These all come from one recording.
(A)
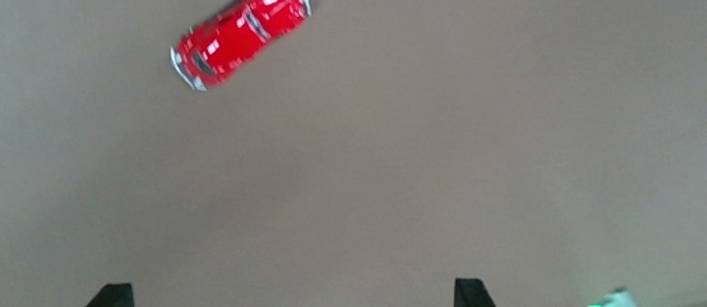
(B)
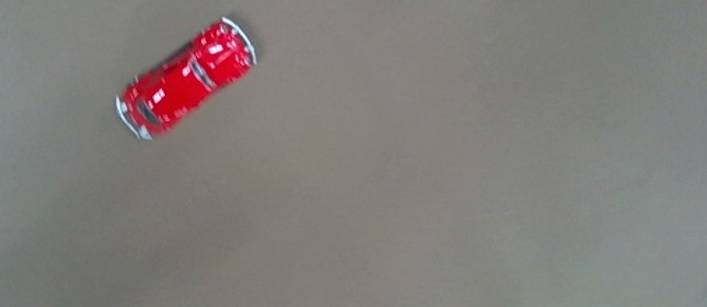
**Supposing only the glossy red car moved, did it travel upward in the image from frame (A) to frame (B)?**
No

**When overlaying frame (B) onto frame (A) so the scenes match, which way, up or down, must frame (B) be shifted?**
Up

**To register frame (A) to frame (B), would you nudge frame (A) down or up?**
Down

